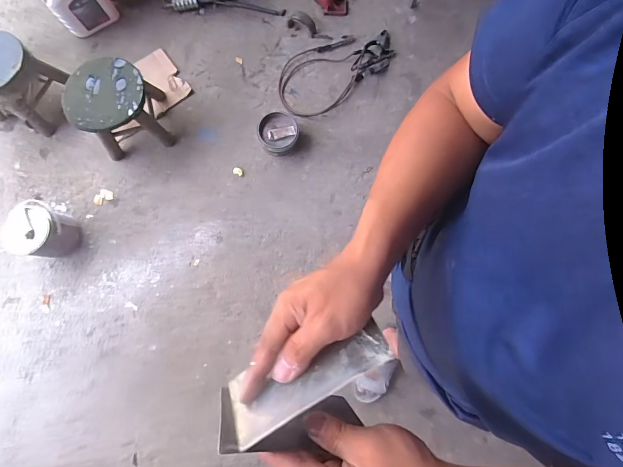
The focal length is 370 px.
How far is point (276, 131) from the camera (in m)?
1.355
